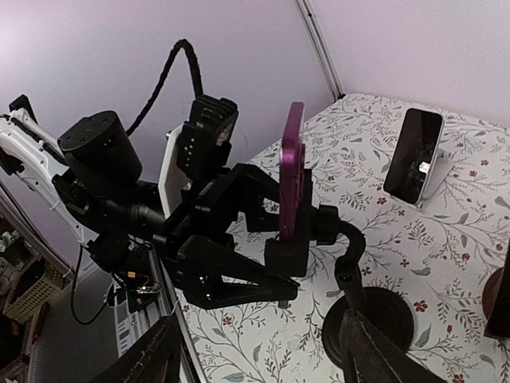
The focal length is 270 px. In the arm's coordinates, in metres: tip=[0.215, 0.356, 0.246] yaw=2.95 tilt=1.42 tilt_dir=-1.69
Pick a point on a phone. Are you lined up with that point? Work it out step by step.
Phone: pixel (292, 171)
Spot straight below the gripper: below the image
Error right in the image ≈ 0.029 m
Error up in the image ≈ 0.057 m
Image right, in the arm's axes = (cos(yaw), sin(yaw)) = (cos(2.95), sin(2.95)) = (-0.982, 0.190)
Image up, in the arm's axes = (-sin(yaw), cos(yaw)) = (-0.190, -0.982)
Move = error right × image right + error up × image up = 0.029 × (-0.982, 0.190) + 0.057 × (-0.190, -0.982) = (-0.039, -0.050) m
Target = tip + move = (0.215, 0.356) + (-0.039, -0.050) = (0.176, 0.306) m
Distance to move = √((-0.039)² + (-0.050)²) = 0.063 m
Lined up (within 0.02 m)? 0.063 ≥ 0.02, so no
